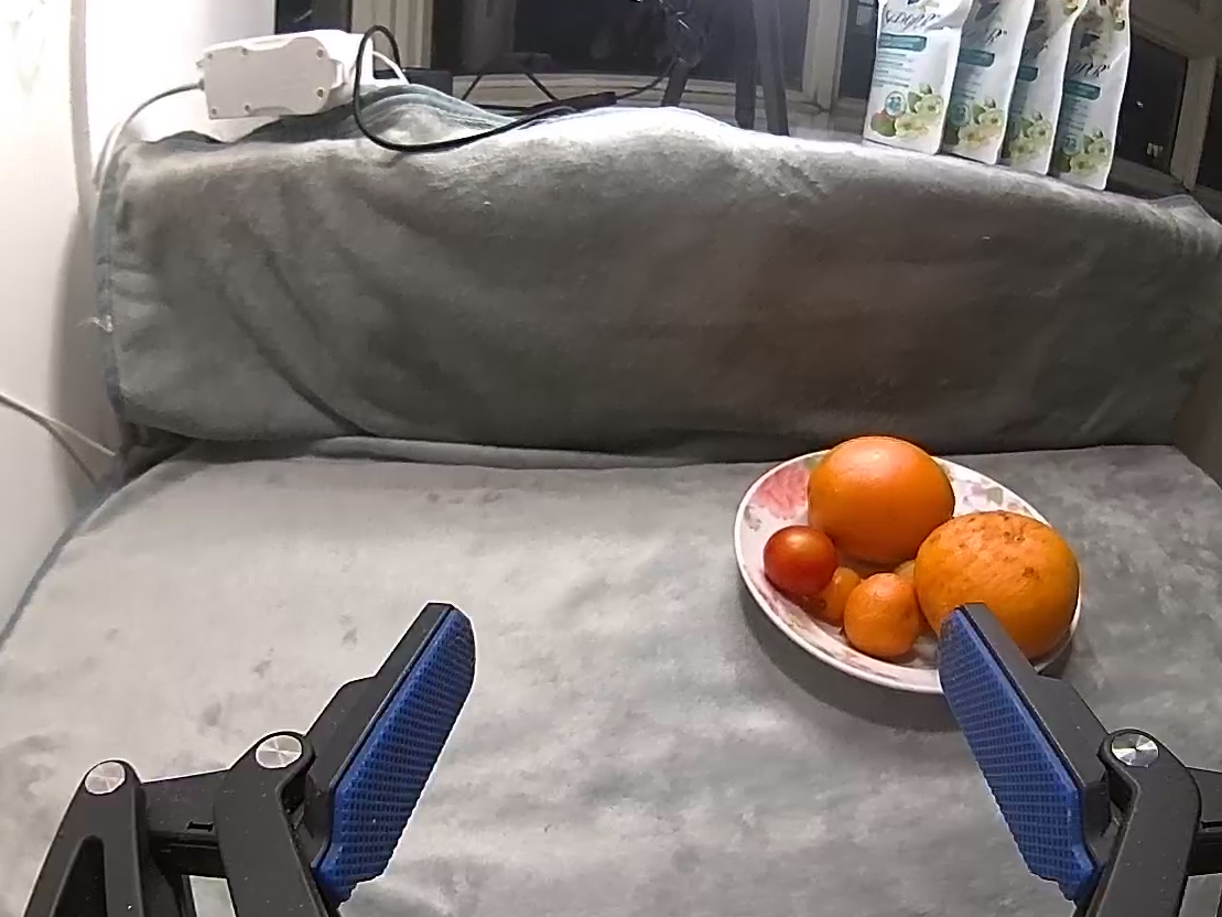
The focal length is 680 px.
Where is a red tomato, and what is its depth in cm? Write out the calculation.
Location: (796, 558)
Edge pixels: (800, 526), (800, 596)
Size in the image = 596 - 526 = 70 px
Actual size: about 3.2 cm
Distance = focal length * actual size / size in the image = 680 * 3.2 / 70 = 31.1 cm
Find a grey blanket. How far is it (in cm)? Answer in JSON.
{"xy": [685, 283], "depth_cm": 36.6}
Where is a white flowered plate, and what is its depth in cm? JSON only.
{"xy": [771, 503], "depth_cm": 35.3}
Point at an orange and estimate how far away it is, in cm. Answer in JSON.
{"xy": [1009, 562], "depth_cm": 25.0}
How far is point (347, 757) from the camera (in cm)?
7.0
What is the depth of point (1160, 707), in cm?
25.9
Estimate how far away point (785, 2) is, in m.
0.98
